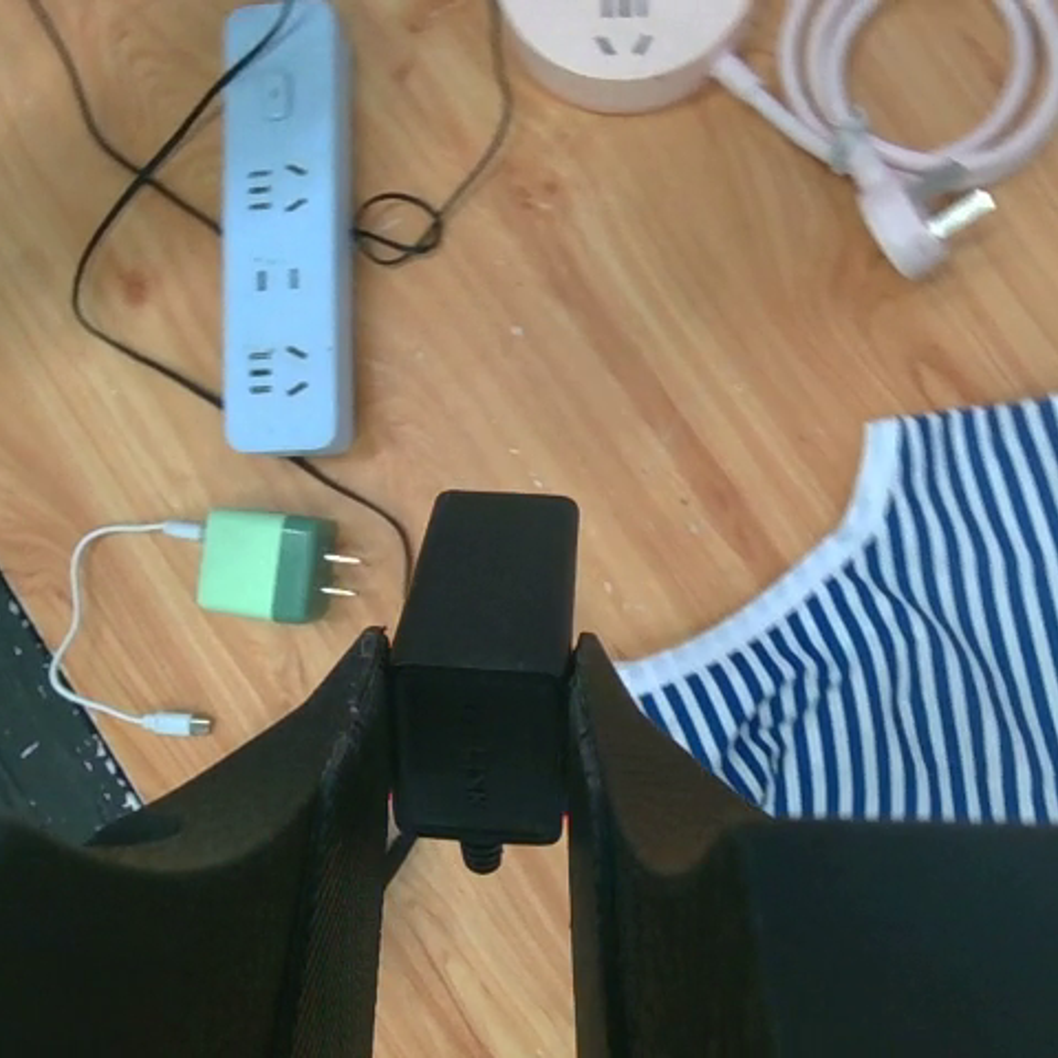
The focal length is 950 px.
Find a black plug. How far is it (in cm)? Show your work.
Location: (488, 569)
Opposite edges: (472, 869), (490, 492)
Span in the image = √((490 - 472)² + (869 - 492)²) = 377 px
True span ≈ 6.1 cm
Depth = focal length × true span / span in the image = 950 × 6.1 / 377 = 15.4 cm
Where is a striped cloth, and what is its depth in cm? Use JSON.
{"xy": [1054, 662], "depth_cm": 34.1}
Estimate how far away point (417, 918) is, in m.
0.38
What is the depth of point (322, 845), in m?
0.08
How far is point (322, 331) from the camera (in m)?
0.35
